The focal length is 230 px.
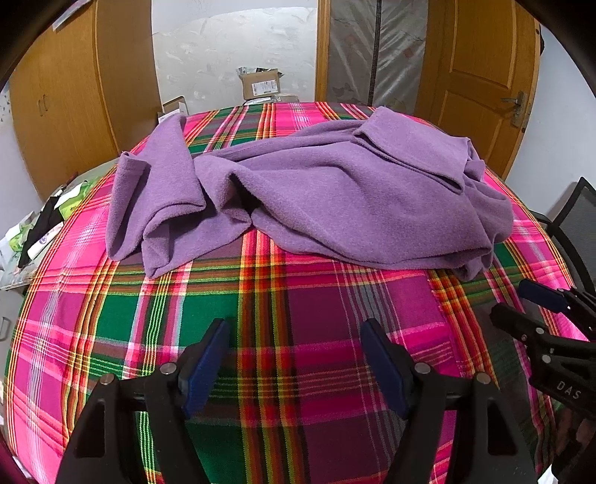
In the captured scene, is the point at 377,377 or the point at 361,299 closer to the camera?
the point at 377,377

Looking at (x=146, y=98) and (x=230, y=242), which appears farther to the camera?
(x=146, y=98)

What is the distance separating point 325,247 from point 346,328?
0.055 m

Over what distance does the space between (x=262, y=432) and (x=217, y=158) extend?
0.178m

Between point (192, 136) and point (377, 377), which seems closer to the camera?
point (377, 377)

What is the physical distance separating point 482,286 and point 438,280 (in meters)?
0.050

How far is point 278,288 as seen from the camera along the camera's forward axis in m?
0.143

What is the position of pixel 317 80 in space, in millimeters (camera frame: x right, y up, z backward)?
(127, 1044, -1026)

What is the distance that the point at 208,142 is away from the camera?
1.046ft

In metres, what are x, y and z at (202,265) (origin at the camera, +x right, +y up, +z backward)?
(-0.067, -0.004, -0.155)

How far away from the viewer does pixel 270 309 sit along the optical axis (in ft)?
0.437

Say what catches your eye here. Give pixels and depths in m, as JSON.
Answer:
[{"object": "plaid tablecloth", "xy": [298, 317], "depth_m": 0.130}, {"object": "purple fleece garment", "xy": [335, 197], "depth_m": 0.156}, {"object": "cardboard box", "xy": [261, 84], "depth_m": 0.935}]

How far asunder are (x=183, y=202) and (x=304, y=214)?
0.083m

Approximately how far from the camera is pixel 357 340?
120mm

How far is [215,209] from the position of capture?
0.561ft

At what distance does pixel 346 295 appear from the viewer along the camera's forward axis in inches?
5.48

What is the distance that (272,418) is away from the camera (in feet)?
0.303

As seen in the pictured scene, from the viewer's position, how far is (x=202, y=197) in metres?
0.149
